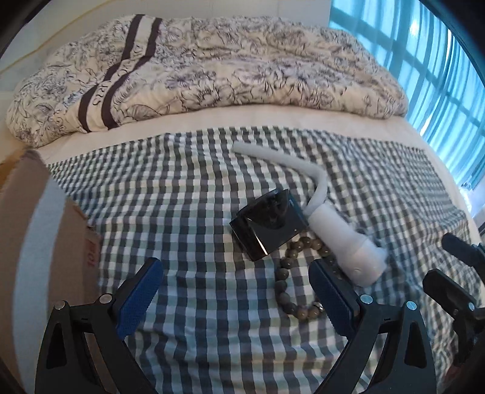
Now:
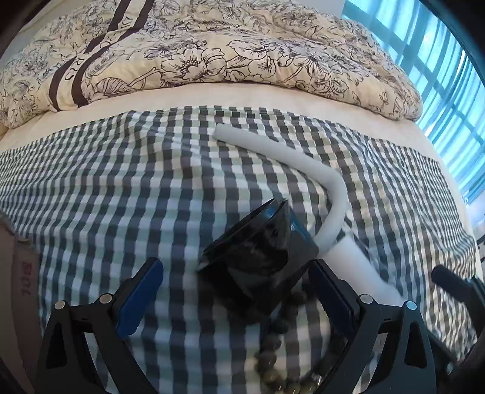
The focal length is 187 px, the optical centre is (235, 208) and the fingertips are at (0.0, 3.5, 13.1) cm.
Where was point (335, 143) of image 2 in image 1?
[320, 146]
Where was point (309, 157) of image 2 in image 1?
[301, 159]
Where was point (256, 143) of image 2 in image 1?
[262, 153]
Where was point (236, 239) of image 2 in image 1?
[253, 208]
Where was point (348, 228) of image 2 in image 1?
[330, 204]
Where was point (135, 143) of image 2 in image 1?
[175, 157]
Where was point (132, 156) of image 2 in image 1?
[175, 166]
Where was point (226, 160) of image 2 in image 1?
[242, 165]
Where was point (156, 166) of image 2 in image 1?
[195, 172]
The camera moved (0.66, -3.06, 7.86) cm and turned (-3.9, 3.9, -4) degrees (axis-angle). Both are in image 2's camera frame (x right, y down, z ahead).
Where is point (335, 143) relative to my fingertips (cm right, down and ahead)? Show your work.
Match in image 1: (320, 146)
Lens distortion: noticeable, but triangulation still works here
With the camera's turn undone = (320, 146) rotated by (3.9, -3.9, 4) degrees = (311, 139)
Shift in x = 311 - 335 = -24 px
Pixels from centre = 311 - 235 = 76 px
Depth = (focal length · move right - pixels from centre · move ahead) / shift = (187 · 0.66 - 76 · 7.86) / (-24) = (123.42 - 597.36) / (-24) = -473.94 / (-24) = 19.7 cm
Right of the camera ≈ 12.4 cm
Down from the camera ≈ -8.0 cm
From the fingertips = (right, down, depth) - fingertips = (12.4, -8.0, 19.7) - (0.0, 3.5, 13.1) = (12.4, -11.5, 6.6) cm
Is that point where the fingertips would close? no
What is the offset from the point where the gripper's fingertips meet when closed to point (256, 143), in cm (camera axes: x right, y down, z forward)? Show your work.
Match in image 1: (262, 153)
Lens distortion: small
With the camera's turn undone = (262, 153) rotated by (3.9, -3.9, 4) degrees = (254, 141)
Shift in x = 254 - 256 = -2 px, too small to triangulate
Depth by eye ≈ 17.6 cm
Right of the camera ≈ 2.1 cm
Down from the camera ≈ -6.4 cm
From the fingertips = (right, down, depth) - fingertips = (2.1, -6.4, 17.6) - (0.0, 3.5, 13.1) = (2.1, -9.9, 4.5) cm
Is that point where the fingertips would close? no
